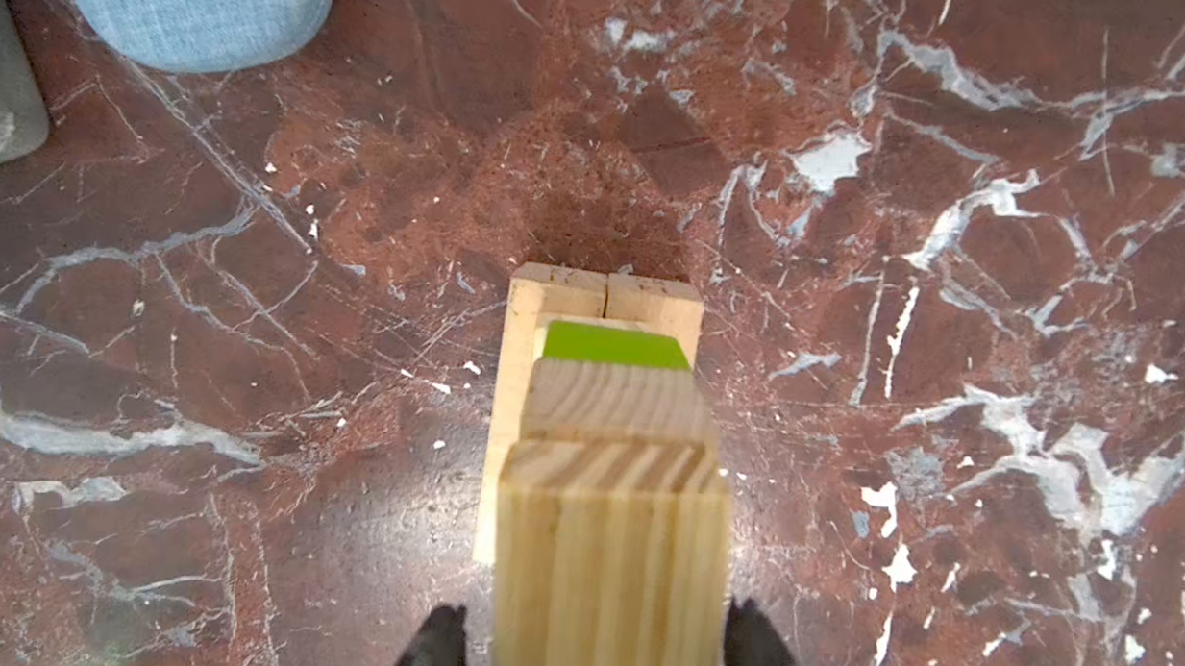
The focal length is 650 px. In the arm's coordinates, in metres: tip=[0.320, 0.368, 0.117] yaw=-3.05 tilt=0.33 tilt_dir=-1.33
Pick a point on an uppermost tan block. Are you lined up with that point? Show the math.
Uppermost tan block: pixel (612, 534)
Spot straight below the gripper: (579, 638)
Gap right in the image ≈ 0.005 m
Gap up in the image ≈ 0.022 m
Image right, in the arm's axes = (cos(yaw), sin(yaw)) = (cos(-3.05), sin(-3.05)) = (-0.996, -0.091)
Image up, in the arm's axes = (-sin(yaw), cos(yaw)) = (0.091, -0.996)
Move = gap right × image right + gap up × image up = 0.005 × (-0.996, -0.091) + 0.022 × (0.091, -0.996) = (-0.003, -0.022) m
Goal = tip + move = (0.320, 0.368) + (-0.003, -0.022) = (0.317, 0.346) m
Length of the move = √((-0.003)² + (-0.022)²) = 0.022 m
Lined up (within 0.02 m)? 0.022 ≥ 0.02, so no
